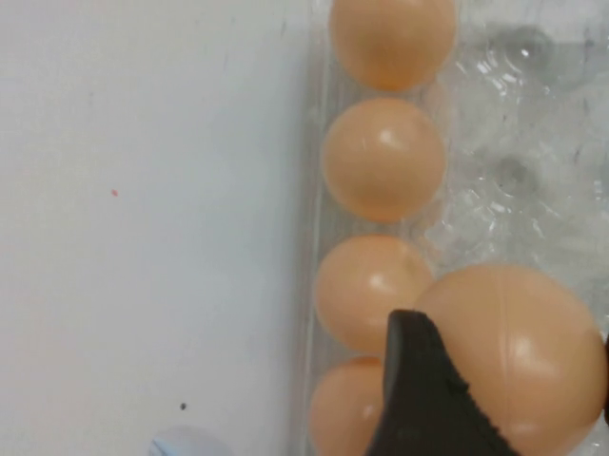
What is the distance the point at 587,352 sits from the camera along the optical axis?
11.8cm

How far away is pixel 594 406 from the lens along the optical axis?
11.7 cm

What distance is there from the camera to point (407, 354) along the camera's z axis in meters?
0.094

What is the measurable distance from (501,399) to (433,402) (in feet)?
0.143

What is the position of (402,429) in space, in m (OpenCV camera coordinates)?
(0.012, 0.024, 0.070)

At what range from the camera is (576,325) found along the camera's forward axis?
0.122m

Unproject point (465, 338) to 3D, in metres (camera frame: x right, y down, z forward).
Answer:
(0.033, 0.022, 0.121)

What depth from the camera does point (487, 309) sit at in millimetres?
123

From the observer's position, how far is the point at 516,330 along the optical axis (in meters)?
0.118

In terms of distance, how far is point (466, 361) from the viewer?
0.119 m

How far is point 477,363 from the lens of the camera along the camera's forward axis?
0.387 feet

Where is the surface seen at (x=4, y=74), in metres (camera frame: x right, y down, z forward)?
(-0.142, -0.075, 0.274)

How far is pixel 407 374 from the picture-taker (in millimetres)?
86
